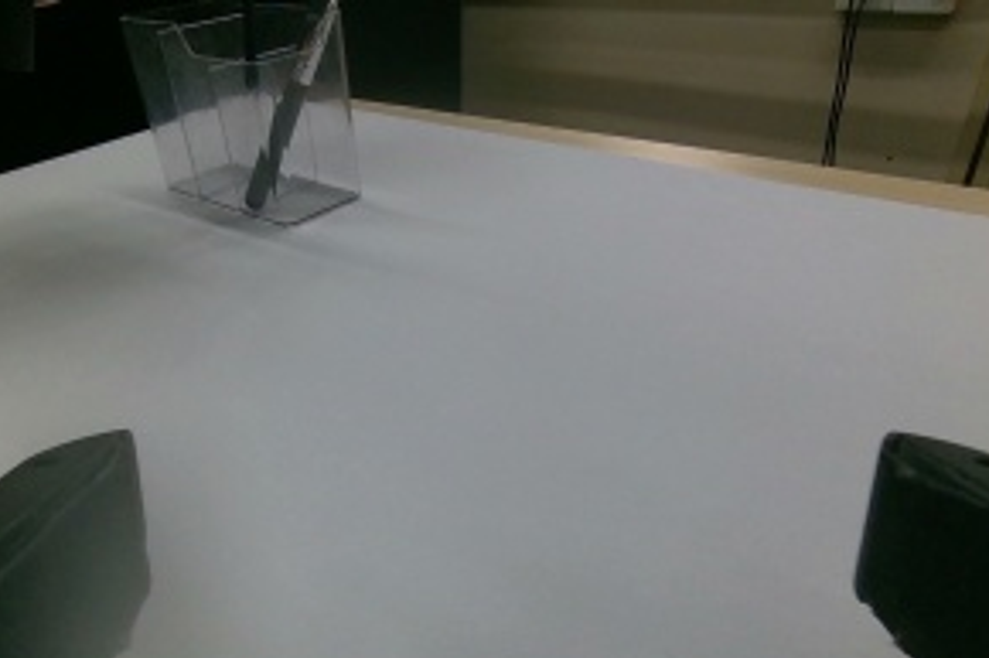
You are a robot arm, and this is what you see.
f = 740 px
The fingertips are 3.1 in off the table.
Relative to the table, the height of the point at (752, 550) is 0.0 in.
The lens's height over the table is 5.9 in.
